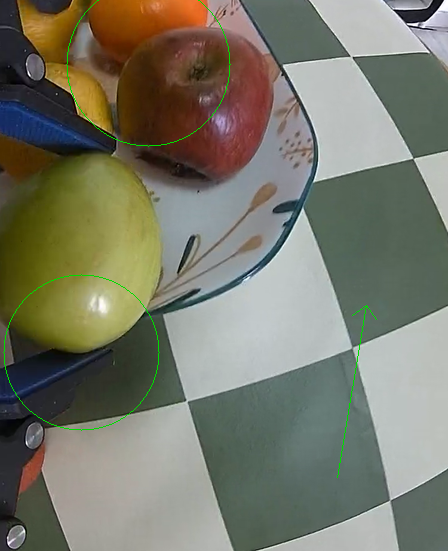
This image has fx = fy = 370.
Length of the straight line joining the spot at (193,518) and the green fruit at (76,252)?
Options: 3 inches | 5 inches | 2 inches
5 inches

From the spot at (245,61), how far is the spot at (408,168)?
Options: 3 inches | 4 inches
4 inches

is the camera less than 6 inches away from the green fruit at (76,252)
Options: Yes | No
Yes

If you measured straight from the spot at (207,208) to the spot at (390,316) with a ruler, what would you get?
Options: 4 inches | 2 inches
4 inches

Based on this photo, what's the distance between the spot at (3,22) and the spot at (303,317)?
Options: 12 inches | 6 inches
6 inches

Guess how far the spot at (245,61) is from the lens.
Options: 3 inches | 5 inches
5 inches

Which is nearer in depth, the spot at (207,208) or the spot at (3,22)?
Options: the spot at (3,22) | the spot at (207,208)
the spot at (3,22)

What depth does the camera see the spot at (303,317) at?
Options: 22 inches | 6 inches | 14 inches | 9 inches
6 inches

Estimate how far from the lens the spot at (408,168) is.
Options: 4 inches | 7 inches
7 inches

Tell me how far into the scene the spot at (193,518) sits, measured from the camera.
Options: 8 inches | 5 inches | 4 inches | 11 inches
5 inches

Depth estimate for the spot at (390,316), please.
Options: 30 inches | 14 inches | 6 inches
6 inches

